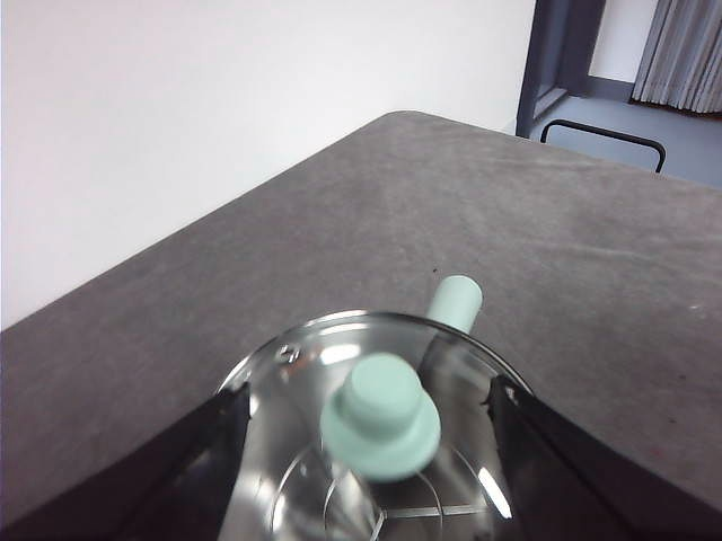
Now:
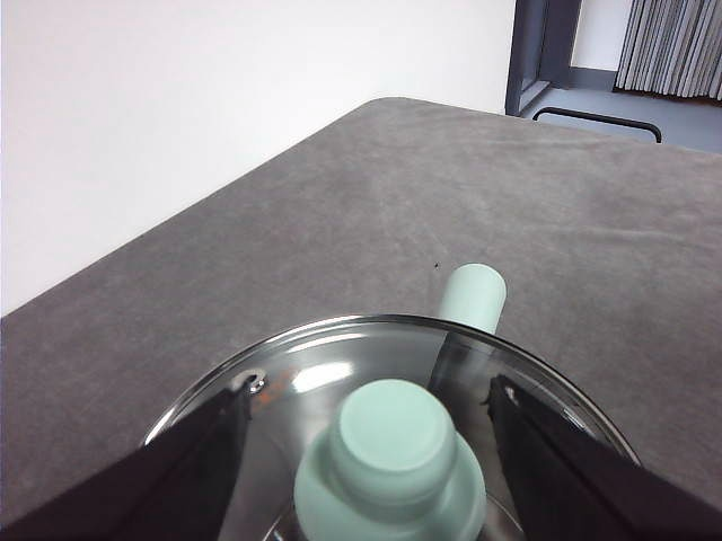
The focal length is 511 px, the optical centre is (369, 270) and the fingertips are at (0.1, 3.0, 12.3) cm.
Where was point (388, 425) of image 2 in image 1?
[380, 382]
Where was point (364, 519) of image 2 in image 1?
[364, 437]
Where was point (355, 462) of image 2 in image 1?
[359, 401]
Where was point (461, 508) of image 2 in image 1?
[422, 435]
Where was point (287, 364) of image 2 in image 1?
[314, 344]
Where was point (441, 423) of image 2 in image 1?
[412, 382]
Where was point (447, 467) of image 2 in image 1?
[414, 409]
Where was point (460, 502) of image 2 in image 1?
[421, 431]
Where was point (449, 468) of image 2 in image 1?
[415, 410]
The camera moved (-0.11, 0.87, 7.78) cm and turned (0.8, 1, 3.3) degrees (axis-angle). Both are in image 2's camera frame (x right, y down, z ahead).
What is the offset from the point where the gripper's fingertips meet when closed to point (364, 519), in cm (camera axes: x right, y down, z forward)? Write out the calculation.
Match in image 1: (364, 437)
Lens distortion: small
With the camera's turn undone = (364, 437) rotated by (-0.8, -1, -3.3) degrees = (365, 445)
Parallax in y = 445 - 519 = -74 px
Pixels from centre = 445 - 270 = 175 px
Depth = (focal length × move down - pixels from centre × move ahead) / parallax = (511 × 0.87 - 175 × 7.78) / (-74) = (444.57 - 1361.5) / (-74) = -916.93 / (-74) = 12.4 cm
Right of the camera = (x - centre x) × depth / focal length = (364 - 369) × 12.4 / 511 = -0.1 cm
Down from the camera = (y - centre y) × depth / focal length = (519 - 270) × 12.4 / 511 = 6.0 cm
From the fingertips = (right, down, depth) - fingertips = (-0.1, 6.0, 12.4) - (0.1, 3.0, 12.3) = (-0.2, 3.0, 0.1) cm
Would closing now pinch that exact spot? no
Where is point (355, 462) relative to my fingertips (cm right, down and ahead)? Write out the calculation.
Match in image 1: (359, 401)
Lens distortion: small
With the camera's turn undone = (359, 401) rotated by (-0.8, -1, -3.3) degrees = (358, 409)
Parallax in y = 409 - 462 = -53 px
Pixels from centre = 409 - 270 = 139 px
Depth = (focal length × move down - pixels from centre × move ahead) / parallax = (511 × 0.87 - 139 × 7.78) / (-53) = (444.57 - 1081.42) / (-53) = -636.85 / (-53) = 12.0 cm
Right of the camera = (x - centre x) × depth / focal length = (355 - 369) × 12.0 / 511 = -0.3 cm
Down from the camera = (y - centre y) × depth / focal length = (462 - 270) × 12.0 / 511 = 4.5 cm
From the fingertips = (right, down, depth) - fingertips = (-0.3, 4.5, 12.0) - (0.1, 3.0, 12.3) = (-0.4, 1.5, -0.3) cm
Would closing now pinch that exact spot? maybe
